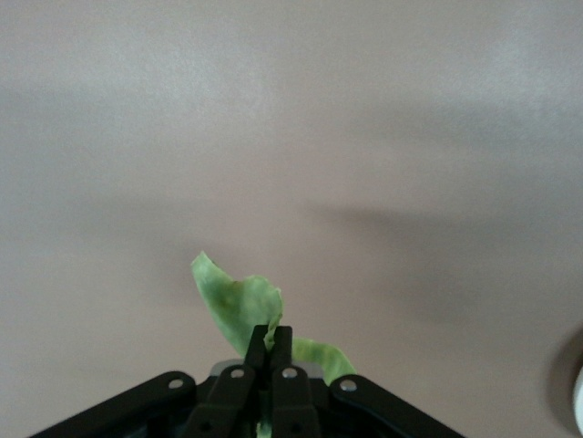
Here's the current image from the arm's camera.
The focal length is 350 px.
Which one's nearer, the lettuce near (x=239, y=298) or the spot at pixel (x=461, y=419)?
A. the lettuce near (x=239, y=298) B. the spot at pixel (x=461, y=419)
A. the lettuce near (x=239, y=298)
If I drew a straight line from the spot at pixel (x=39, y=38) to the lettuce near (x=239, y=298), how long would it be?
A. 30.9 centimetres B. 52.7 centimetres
A. 30.9 centimetres
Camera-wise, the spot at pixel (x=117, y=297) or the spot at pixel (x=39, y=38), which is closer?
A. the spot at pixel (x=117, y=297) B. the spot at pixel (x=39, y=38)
B. the spot at pixel (x=39, y=38)
